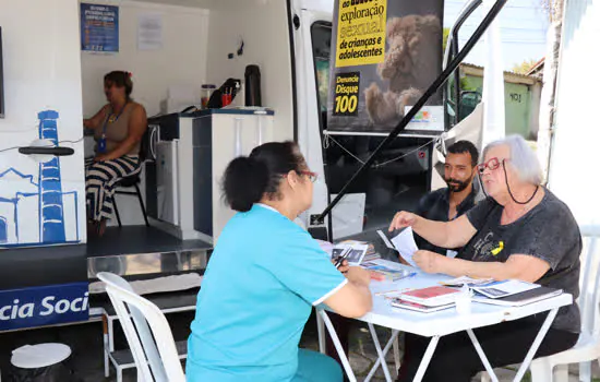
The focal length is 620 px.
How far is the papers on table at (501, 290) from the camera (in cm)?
207.8
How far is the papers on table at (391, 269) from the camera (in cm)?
250.8
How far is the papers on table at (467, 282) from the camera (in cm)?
222.3
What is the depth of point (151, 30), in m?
5.602
